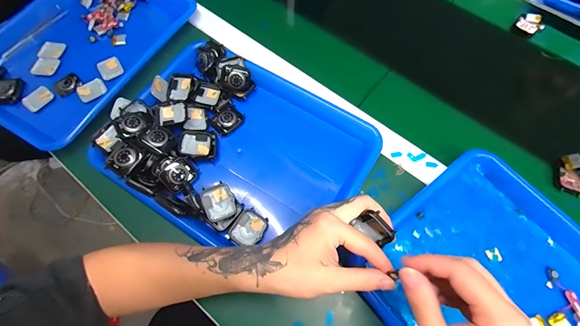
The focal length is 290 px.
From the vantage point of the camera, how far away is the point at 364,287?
9.96 inches

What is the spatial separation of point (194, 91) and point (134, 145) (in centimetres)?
11.4

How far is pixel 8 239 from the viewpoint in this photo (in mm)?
1031

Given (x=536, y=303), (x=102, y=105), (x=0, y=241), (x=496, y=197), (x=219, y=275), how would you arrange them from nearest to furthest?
(x=219, y=275)
(x=536, y=303)
(x=496, y=197)
(x=102, y=105)
(x=0, y=241)

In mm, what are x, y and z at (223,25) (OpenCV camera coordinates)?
(-125, -257, 539)

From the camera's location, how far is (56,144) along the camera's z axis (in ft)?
1.264

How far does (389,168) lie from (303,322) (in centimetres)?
22.4

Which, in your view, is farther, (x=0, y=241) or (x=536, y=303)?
(x=0, y=241)

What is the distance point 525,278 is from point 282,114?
0.371 meters

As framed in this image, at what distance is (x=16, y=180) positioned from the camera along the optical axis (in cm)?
117.0

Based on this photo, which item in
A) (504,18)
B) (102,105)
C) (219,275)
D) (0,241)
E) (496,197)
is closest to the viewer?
(219,275)

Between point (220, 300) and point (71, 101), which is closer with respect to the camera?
point (220, 300)

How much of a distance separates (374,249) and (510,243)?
0.225m

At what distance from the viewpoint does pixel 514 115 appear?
3.001 feet

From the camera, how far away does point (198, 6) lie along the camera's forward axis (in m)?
0.486

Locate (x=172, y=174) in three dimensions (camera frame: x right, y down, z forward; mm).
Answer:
(-150, 15, 370)

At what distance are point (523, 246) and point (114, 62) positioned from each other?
63.4 centimetres

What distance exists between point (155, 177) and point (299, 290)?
0.792 ft

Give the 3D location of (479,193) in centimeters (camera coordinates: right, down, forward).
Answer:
(24.9, 4.0, 37.9)

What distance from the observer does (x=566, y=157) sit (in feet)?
1.285

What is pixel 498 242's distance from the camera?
0.355 meters

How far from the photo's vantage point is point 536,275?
34.3cm
